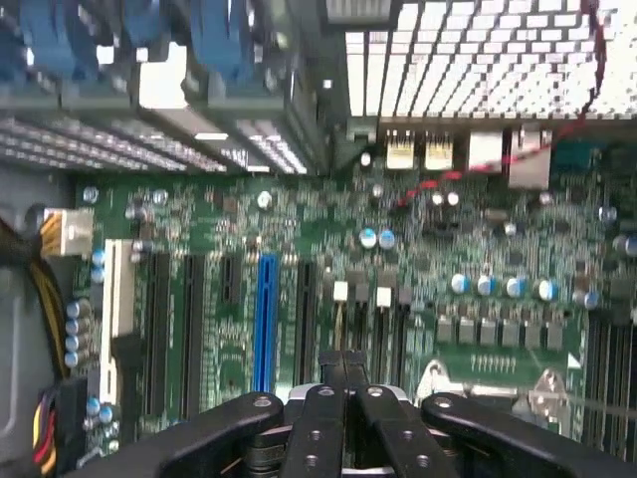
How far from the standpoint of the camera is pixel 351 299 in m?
0.200

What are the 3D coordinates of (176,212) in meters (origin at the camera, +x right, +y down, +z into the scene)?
(-0.077, -0.017, 0.214)

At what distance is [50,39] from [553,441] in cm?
14.1

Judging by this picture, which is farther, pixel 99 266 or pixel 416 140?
pixel 99 266

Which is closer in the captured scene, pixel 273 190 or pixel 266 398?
pixel 266 398

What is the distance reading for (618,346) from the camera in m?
0.185

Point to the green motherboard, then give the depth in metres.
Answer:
(299,249), 0.206 metres

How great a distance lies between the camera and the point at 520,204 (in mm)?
194

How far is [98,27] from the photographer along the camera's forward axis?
89mm

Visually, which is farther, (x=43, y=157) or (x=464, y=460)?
(x=43, y=157)

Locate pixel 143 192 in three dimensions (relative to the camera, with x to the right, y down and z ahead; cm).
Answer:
(-9.6, -2.8, 21.6)

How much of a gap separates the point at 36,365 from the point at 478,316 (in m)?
0.234

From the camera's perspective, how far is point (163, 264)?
0.211m

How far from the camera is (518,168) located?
16.6 centimetres

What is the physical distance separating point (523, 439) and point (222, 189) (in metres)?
0.174

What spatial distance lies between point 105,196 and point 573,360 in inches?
10.28

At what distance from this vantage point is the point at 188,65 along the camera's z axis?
0.099 metres

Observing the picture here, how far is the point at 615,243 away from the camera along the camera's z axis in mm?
189
